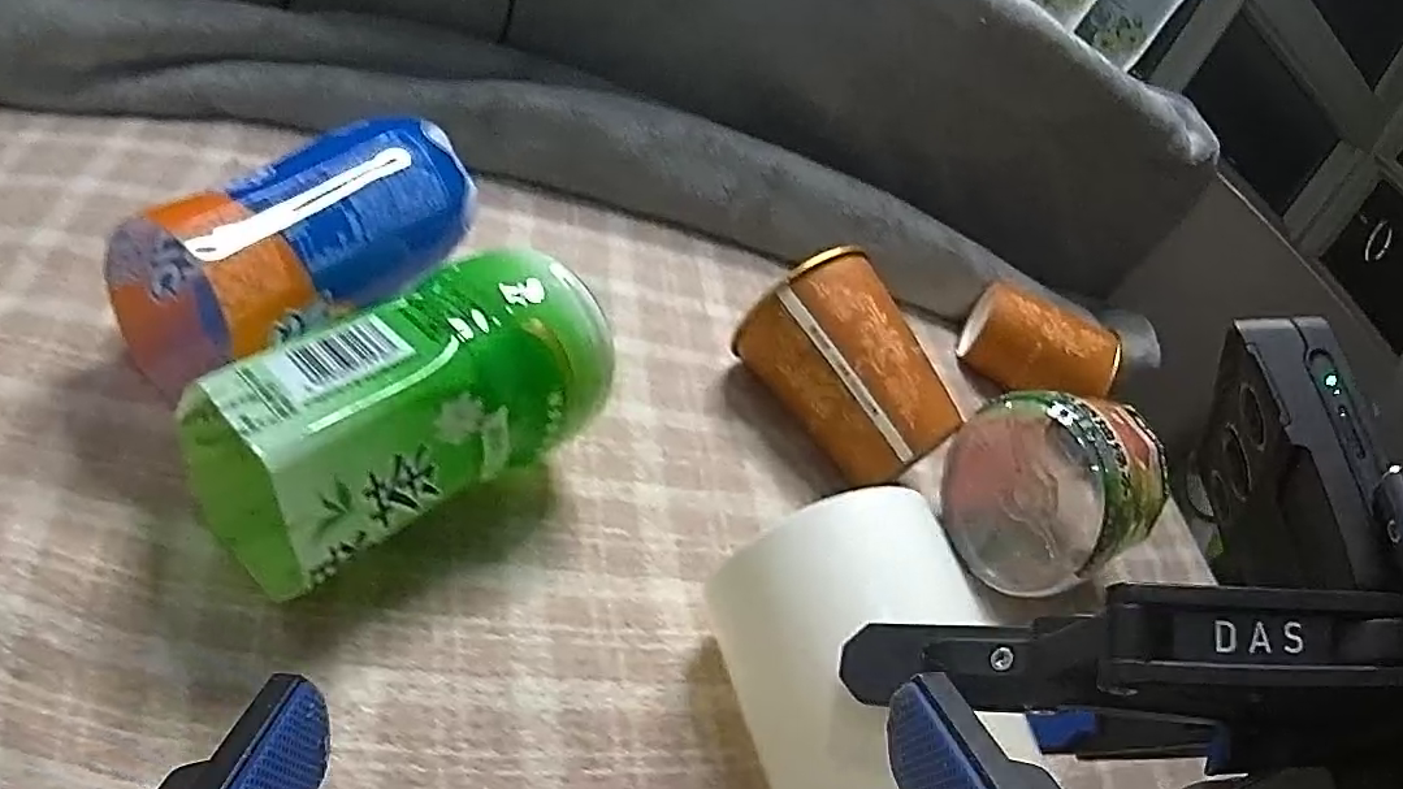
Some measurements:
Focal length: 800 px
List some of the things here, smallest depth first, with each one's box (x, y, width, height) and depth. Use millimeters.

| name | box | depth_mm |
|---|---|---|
| green plastic bottle | [177, 250, 437, 351] | 164 |
| blue and orange bottle | [105, 118, 371, 281] | 180 |
| orange paper cup | [732, 247, 232, 239] | 288 |

